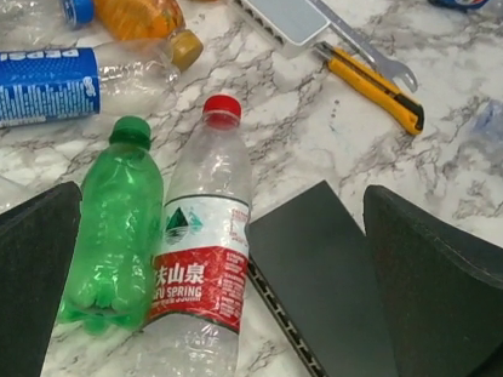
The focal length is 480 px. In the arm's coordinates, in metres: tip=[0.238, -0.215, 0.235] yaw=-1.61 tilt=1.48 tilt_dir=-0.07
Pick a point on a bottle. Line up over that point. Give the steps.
Bottle: pixel (110, 281)
Where the gripper would land: (136, 321)
Offset right in the picture ≈ -0.020 m
Offset up in the picture ≈ 0.016 m
Picture right, in the arm's axes = (cos(yaw), sin(yaw)) = (cos(-1.61), sin(-1.61)) = (-0.039, -0.999)
Picture up, in the arm's axes = (-sin(yaw), cos(yaw)) = (0.999, -0.039)
Move = offset right × picture right + offset up × picture up = -0.020 × (-0.039, -0.999) + 0.016 × (0.999, -0.039) = (0.017, 0.019) m
Target = tip + move = (0.238, -0.215) + (0.017, 0.019) = (0.255, -0.196) m
Distance to move = √(0.017² + 0.019²) = 0.025 m
Lined up to begin with (within 0.02 m)? 0.025 ≥ 0.02, so no
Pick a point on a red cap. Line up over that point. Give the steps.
Red cap: pixel (221, 102)
Where the gripper would land: (136, 321)
Offset right in the picture ≈ 0.047 m
Offset up in the picture ≈ 0.174 m
Picture right, in the arm's axes = (cos(yaw), sin(yaw)) = (cos(-1.61), sin(-1.61)) = (-0.039, -0.999)
Picture up, in the arm's axes = (-sin(yaw), cos(yaw)) = (0.999, -0.039)
Move = offset right × picture right + offset up × picture up = 0.047 × (-0.039, -0.999) + 0.174 × (0.999, -0.039) = (0.172, -0.054) m
Target = tip + move = (0.238, -0.215) + (0.172, -0.054) = (0.410, -0.269) m
Distance to move = √(0.172² + (-0.054)²) = 0.180 m
Lined up to begin with (within 0.02 m)? 0.180 ≥ 0.02, so no
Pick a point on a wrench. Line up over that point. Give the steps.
Wrench: pixel (390, 68)
Where the gripper would land: (136, 321)
Offset right in the picture ≈ 0.256 m
Offset up in the picture ≈ 0.300 m
Picture right, in the arm's axes = (cos(yaw), sin(yaw)) = (cos(-1.61), sin(-1.61)) = (-0.039, -0.999)
Picture up, in the arm's axes = (-sin(yaw), cos(yaw)) = (0.999, -0.039)
Move = offset right × picture right + offset up × picture up = 0.256 × (-0.039, -0.999) + 0.300 × (0.999, -0.039) = (0.290, -0.267) m
Target = tip + move = (0.238, -0.215) + (0.290, -0.267) = (0.528, -0.482) m
Distance to move = √(0.290² + (-0.267)²) = 0.394 m
Lined up to begin with (within 0.02 m)? 0.394 ≥ 0.02, so no
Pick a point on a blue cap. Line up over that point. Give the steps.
Blue cap: pixel (75, 1)
Where the gripper would land: (136, 321)
Offset right in the picture ≈ -0.083 m
Offset up in the picture ≈ 0.254 m
Picture right, in the arm's axes = (cos(yaw), sin(yaw)) = (cos(-1.61), sin(-1.61)) = (-0.039, -0.999)
Picture up, in the arm's axes = (-sin(yaw), cos(yaw)) = (0.999, -0.039)
Move = offset right × picture right + offset up × picture up = -0.083 × (-0.039, -0.999) + 0.254 × (0.999, -0.039) = (0.257, 0.073) m
Target = tip + move = (0.238, -0.215) + (0.257, 0.073) = (0.495, -0.142) m
Distance to move = √(0.257² + 0.073²) = 0.267 m
Lined up to begin with (within 0.02 m)? 0.267 ≥ 0.02, so no
